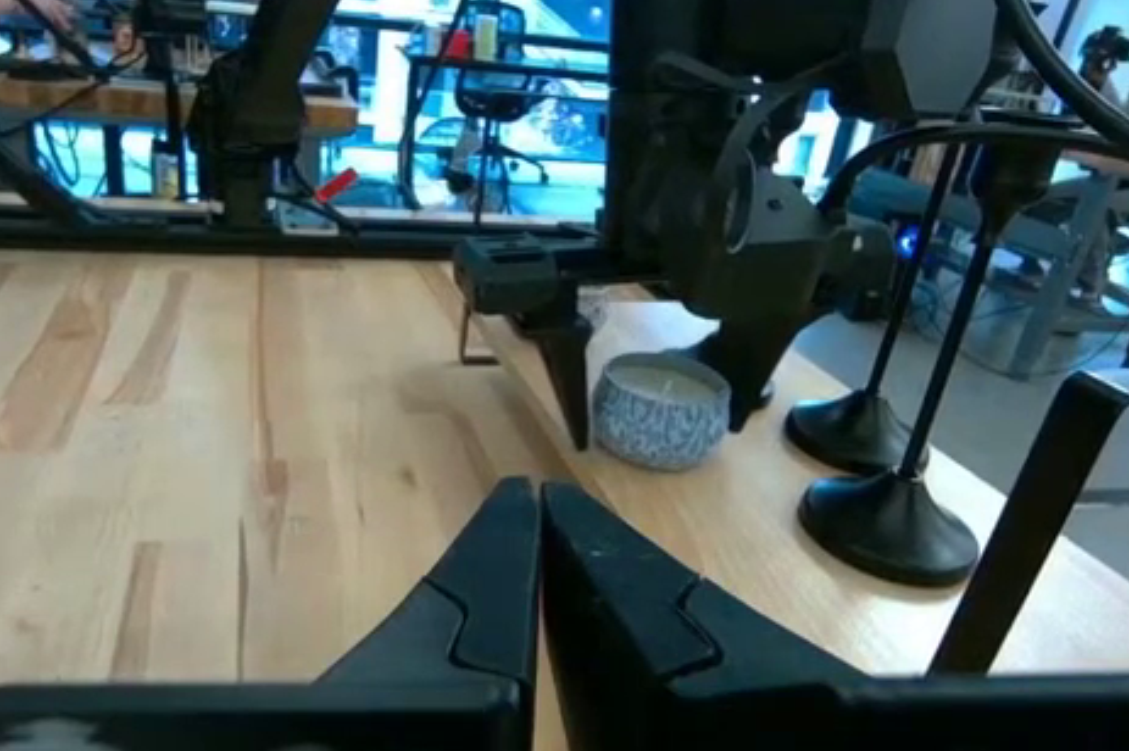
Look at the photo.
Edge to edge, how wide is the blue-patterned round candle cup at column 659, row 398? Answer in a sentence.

From the image, the width of the blue-patterned round candle cup at column 659, row 398 is estimated at 2.3 in.

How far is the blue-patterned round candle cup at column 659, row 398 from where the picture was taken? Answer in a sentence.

From where the picture was taken, the blue-patterned round candle cup at column 659, row 398 is about 13.3 in away.

